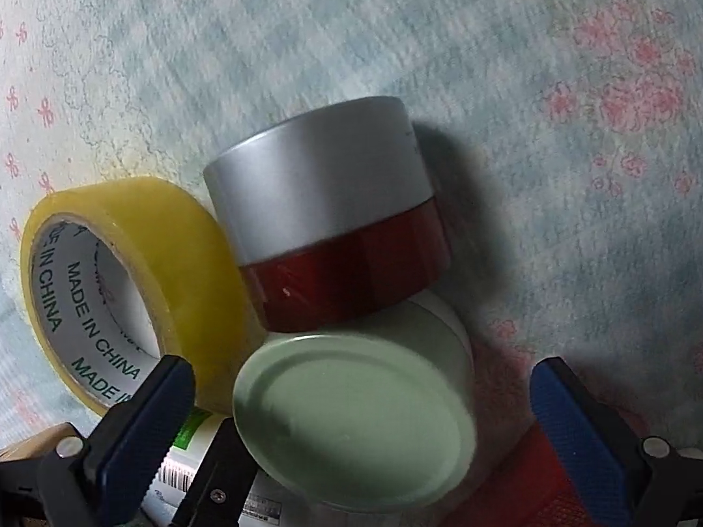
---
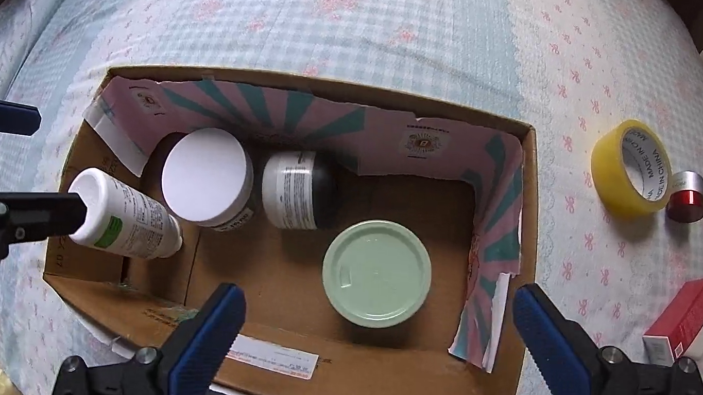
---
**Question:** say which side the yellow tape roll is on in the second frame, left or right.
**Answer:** right

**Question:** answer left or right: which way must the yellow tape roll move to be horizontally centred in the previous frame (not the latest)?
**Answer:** right

